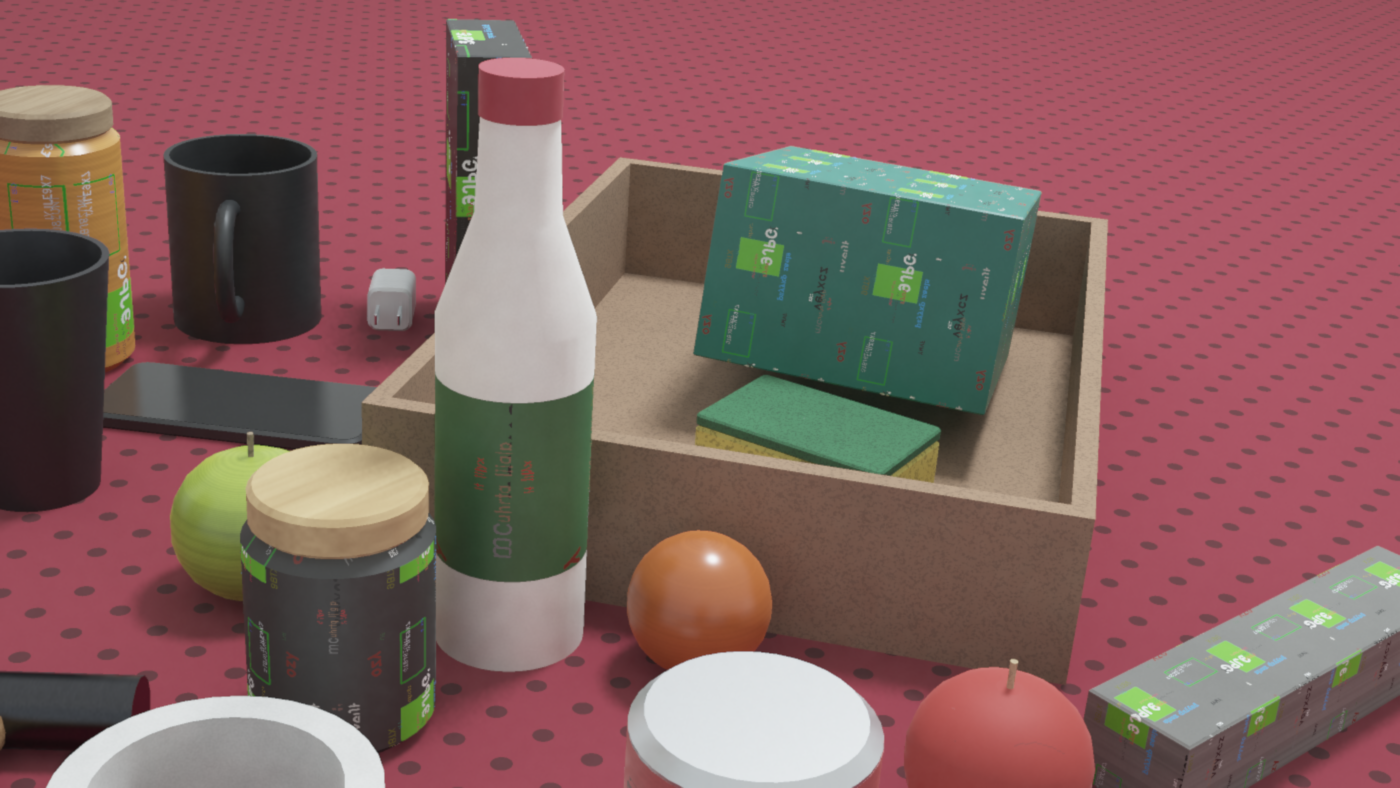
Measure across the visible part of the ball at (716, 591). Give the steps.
True size ≈ 5.5 cm
Edge pixels: (627, 611), (768, 581)
Size in pixels = √((768 − 627)² + (611 − 581)²) = 144 px
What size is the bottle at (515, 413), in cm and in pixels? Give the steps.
True size ≈ 23.5 cm
Edge pixels: (515, 58), (515, 670)
Size in pixels = 670 − 58 = 612 px
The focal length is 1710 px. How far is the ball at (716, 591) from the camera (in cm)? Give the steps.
Distance from the camera = focal length × true size ÷ size in pixels = 1710 × 5.5 ÷ 144 = 65.3 cm
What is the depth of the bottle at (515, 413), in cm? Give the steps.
Distance from the camera = focal length × true size ÷ size in pixels = 1710 × 23.5 ÷ 612 = 65.7 cm
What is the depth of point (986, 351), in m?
0.83
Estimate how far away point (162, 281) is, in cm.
102.9
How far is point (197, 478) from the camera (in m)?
0.68
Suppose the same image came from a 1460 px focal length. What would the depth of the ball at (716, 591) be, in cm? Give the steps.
Distance from the camera = focal length × true size ÷ size in pixels = 1460 × 5.5 ÷ 144 = 55.8 cm
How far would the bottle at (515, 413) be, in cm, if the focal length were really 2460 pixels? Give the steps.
Distance from the camera = focal length × true size ÷ size in pixels = 2460 × 23.5 ÷ 612 = 94.5 cm
